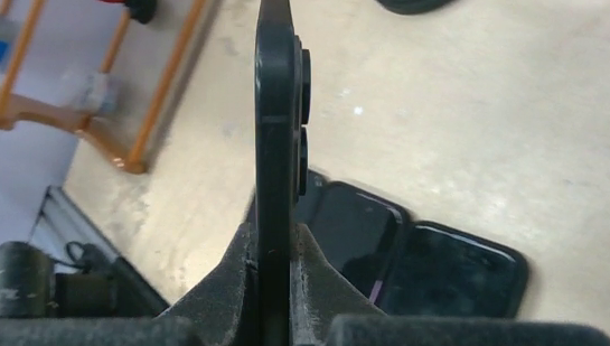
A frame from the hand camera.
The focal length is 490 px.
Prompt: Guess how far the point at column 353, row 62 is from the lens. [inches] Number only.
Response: 15.0

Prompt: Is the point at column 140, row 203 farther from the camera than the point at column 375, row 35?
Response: Yep.

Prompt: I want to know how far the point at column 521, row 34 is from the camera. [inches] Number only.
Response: 11.7

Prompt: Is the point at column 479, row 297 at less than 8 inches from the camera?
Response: Nope.

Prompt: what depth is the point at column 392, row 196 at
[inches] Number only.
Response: 13.0

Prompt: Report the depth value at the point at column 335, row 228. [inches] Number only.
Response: 13.4

